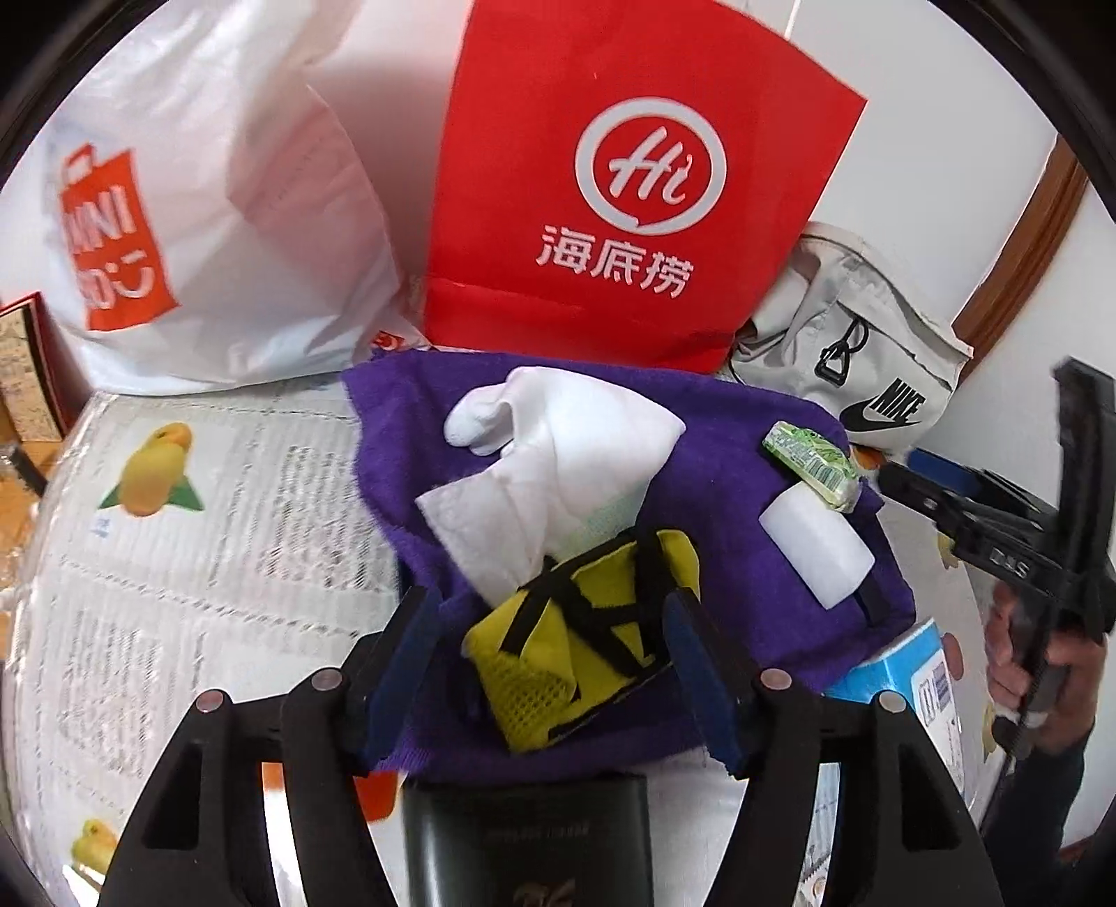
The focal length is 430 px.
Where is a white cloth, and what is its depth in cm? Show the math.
Pixel: (583, 445)
Edges: (502, 383), (597, 544)
Span in pixels = √((597 − 502)² + (544 − 383)²) = 187 px
True span ≈ 8.0 cm
Depth = focal length × true span / span in pixels = 430 × 8.0 / 187 = 18.4 cm
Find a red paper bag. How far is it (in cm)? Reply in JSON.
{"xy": [637, 165], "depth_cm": 17.9}
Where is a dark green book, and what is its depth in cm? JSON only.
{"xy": [540, 845], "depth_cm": 9.1}
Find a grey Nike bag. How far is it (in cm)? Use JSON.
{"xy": [842, 335], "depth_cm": 28.1}
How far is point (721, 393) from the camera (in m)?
0.284
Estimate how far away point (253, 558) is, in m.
0.169
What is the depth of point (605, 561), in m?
0.156
